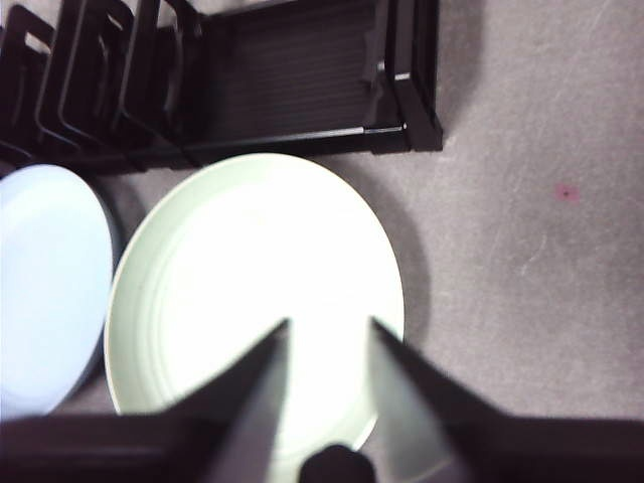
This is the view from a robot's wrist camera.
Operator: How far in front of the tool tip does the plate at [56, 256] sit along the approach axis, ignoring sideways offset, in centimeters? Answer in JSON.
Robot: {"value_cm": 22.8}
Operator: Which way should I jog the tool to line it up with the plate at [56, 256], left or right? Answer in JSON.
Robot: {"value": "left"}
